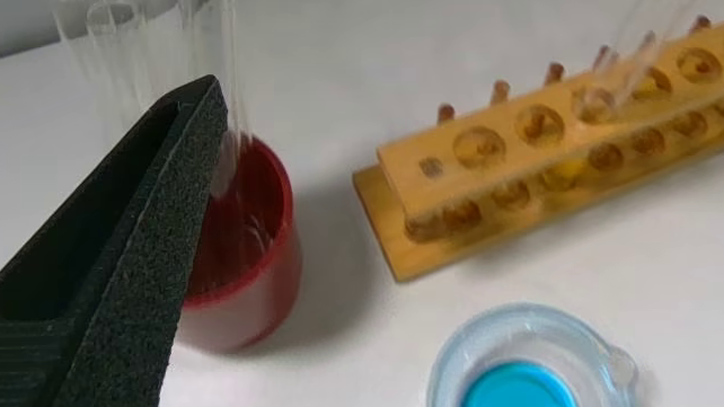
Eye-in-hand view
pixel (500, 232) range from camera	0.382 metres
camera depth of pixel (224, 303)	0.299 metres
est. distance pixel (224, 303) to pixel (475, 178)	0.113 metres
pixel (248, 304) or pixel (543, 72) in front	pixel (248, 304)
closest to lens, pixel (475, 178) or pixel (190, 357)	pixel (475, 178)
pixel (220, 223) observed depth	0.355 metres
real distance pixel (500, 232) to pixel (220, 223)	0.141 metres
